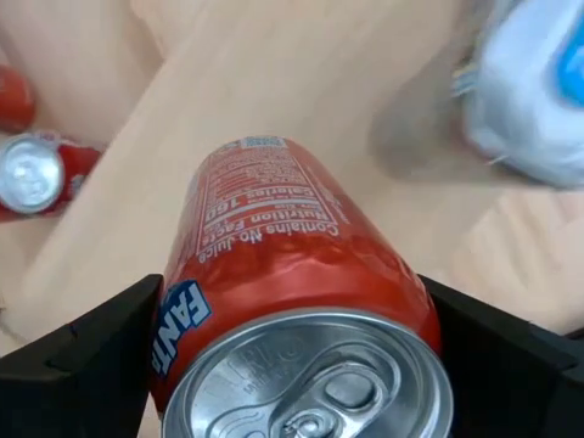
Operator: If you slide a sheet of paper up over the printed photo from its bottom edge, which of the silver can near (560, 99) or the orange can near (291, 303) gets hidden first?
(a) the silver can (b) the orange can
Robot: (b)
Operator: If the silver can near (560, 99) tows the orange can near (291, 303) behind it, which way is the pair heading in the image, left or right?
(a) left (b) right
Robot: (b)
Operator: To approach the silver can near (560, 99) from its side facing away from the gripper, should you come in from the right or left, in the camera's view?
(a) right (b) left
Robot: (a)
